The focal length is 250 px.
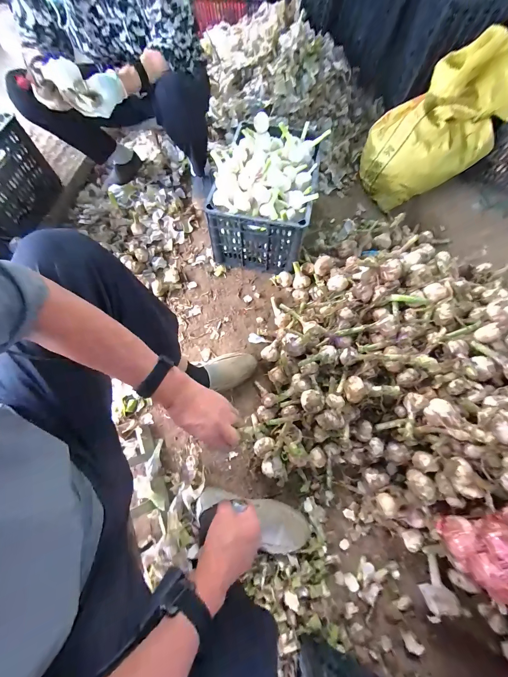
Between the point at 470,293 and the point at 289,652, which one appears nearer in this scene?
the point at 289,652

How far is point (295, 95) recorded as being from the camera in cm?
101.8

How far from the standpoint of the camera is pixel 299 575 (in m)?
0.581

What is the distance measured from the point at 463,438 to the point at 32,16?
58.37 inches

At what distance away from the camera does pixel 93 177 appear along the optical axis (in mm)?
1099

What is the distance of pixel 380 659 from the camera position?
563 millimetres

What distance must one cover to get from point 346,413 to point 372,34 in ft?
5.528

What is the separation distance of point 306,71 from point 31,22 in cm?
89.8

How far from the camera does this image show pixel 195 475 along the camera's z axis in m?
0.670

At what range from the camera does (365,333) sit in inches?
28.14

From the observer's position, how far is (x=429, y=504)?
1.845 ft

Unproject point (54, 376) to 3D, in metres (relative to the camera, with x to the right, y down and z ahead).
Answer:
(-0.306, 0.059, 0.388)

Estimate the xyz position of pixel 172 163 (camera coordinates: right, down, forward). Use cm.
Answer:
(-35.9, -77.1, 111.6)

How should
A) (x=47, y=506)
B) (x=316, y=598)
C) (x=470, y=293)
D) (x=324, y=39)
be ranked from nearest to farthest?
(x=47, y=506) → (x=316, y=598) → (x=470, y=293) → (x=324, y=39)

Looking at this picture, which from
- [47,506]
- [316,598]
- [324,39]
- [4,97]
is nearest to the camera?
[47,506]

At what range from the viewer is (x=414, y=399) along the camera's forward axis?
1.965 ft

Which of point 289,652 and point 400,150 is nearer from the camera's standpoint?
point 289,652

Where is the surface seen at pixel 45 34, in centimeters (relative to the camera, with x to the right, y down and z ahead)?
(-57.2, -83.6, 69.4)

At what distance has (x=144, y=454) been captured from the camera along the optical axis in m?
0.668

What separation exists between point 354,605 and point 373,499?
0.229 metres

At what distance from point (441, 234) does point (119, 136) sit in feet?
4.852

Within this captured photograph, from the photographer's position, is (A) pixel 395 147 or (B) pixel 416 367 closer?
(B) pixel 416 367

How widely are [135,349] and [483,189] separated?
152.4 cm
